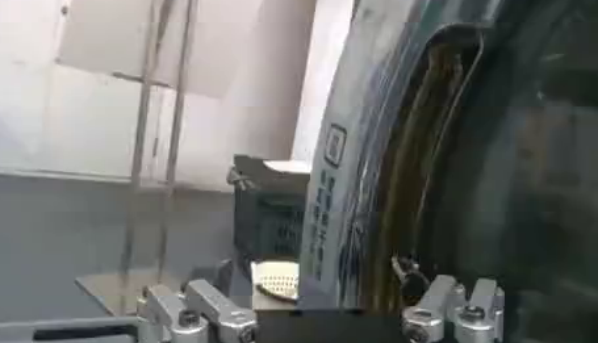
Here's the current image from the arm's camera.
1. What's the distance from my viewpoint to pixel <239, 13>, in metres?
Looks like 1.34m.
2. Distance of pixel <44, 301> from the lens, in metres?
The camera is 1.20m from pixel <44, 301>.
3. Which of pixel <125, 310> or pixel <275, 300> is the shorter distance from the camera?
Looks like pixel <275, 300>.
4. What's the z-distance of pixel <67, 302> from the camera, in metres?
I'd estimate 1.21m.
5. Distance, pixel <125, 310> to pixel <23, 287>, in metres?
Looks like 0.33m.
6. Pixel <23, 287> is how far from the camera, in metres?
I'd estimate 1.26m.
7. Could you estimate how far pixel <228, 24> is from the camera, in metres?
I'd say 1.34m.
